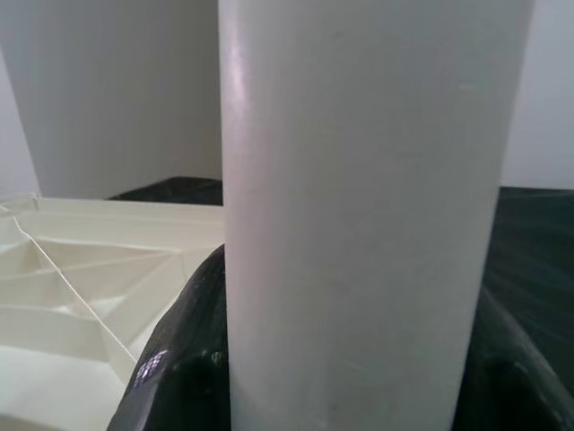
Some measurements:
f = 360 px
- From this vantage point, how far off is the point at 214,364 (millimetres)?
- About 57 mm
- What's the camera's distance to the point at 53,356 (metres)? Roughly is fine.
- About 0.23 m
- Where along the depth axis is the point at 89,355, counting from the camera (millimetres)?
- About 229 mm
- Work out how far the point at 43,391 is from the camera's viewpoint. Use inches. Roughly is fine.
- About 8 in
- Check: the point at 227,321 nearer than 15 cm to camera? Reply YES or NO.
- YES
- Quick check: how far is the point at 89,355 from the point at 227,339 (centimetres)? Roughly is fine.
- About 22 cm
